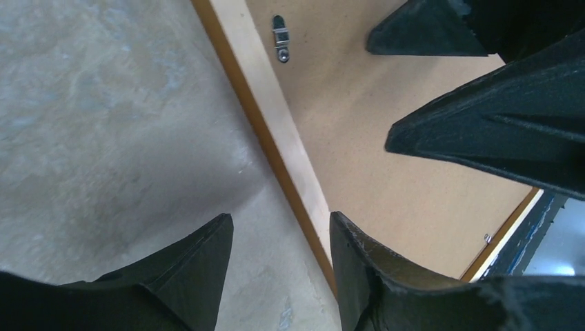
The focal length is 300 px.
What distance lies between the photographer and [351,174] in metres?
0.199

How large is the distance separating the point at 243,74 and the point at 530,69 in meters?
0.107

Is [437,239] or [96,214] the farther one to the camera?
[437,239]

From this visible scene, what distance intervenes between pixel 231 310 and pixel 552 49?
192mm

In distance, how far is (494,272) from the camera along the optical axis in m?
0.409

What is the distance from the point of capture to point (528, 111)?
0.099 m

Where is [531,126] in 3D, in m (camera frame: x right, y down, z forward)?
(0.080, -0.014, 0.100)

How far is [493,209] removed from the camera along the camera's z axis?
34.5 cm

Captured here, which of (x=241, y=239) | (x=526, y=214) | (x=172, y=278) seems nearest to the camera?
(x=172, y=278)

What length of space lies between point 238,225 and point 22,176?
0.096 metres

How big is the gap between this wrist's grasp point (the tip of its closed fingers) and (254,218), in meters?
0.031

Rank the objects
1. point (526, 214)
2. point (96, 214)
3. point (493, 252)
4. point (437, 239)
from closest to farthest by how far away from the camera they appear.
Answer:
point (96, 214), point (437, 239), point (493, 252), point (526, 214)

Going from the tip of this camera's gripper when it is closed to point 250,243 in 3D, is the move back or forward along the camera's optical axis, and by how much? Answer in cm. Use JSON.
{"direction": "forward", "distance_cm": 2.8}

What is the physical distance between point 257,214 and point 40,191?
10.0cm

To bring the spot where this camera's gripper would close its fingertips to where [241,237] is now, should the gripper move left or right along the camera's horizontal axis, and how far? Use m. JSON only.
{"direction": "left", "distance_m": 0.024}

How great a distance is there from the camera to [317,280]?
21.5cm

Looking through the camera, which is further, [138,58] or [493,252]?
[493,252]

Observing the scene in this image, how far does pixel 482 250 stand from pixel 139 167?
0.382 meters

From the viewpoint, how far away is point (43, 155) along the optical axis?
0.114 metres

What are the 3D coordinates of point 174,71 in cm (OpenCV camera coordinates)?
(-5.5, -4.4, 13.3)

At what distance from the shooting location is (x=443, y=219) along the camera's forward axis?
0.942 feet

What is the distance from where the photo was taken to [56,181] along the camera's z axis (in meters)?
0.118

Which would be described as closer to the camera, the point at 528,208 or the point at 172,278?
the point at 172,278

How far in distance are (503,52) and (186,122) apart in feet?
0.594

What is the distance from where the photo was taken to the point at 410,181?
9.57 inches

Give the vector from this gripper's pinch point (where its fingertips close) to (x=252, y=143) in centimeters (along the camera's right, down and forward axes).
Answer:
(-1.6, -3.8, 1.4)

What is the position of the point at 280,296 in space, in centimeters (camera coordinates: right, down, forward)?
(-1.1, 8.6, 19.8)
